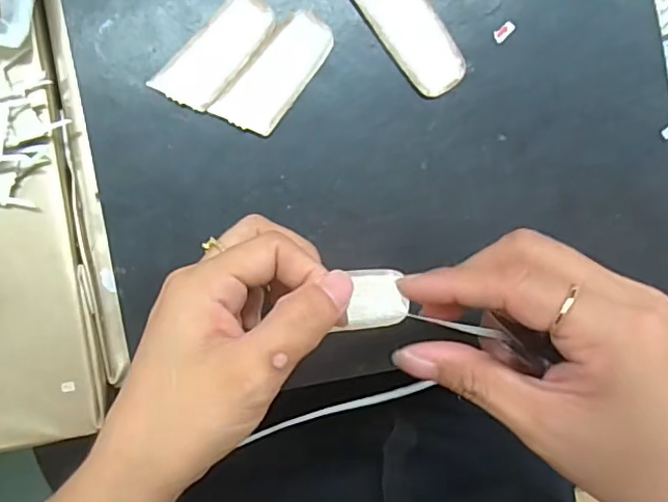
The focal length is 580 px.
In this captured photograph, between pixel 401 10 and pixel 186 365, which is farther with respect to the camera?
pixel 401 10

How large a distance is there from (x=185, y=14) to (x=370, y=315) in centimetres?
18.8

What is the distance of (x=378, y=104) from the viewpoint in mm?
307

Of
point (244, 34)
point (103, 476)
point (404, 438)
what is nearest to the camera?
point (103, 476)

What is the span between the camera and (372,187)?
311 millimetres

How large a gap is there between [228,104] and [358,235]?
0.10 metres

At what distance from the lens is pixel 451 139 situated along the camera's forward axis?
1.026ft

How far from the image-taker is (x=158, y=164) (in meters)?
0.30

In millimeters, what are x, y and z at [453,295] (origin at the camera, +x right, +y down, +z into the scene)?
(43, 16, 223)

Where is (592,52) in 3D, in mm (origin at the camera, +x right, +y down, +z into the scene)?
(131, -102, 315)

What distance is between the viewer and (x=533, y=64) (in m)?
0.31

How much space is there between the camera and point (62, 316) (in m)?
0.32

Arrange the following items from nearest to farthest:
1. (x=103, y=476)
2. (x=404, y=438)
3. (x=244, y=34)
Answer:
(x=103, y=476) < (x=244, y=34) < (x=404, y=438)

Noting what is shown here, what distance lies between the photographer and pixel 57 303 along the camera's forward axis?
0.31 meters

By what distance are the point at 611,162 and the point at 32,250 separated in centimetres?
31.5

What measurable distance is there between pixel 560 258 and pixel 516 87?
125 millimetres

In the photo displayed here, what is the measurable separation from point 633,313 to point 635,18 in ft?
0.62

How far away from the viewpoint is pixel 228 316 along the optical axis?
0.22m

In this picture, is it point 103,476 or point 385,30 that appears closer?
point 103,476

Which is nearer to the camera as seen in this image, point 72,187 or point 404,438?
point 72,187

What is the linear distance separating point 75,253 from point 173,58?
124 millimetres

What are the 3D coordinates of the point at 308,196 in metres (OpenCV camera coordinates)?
(-0.014, -0.029, 0.309)

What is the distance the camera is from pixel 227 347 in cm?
20.7
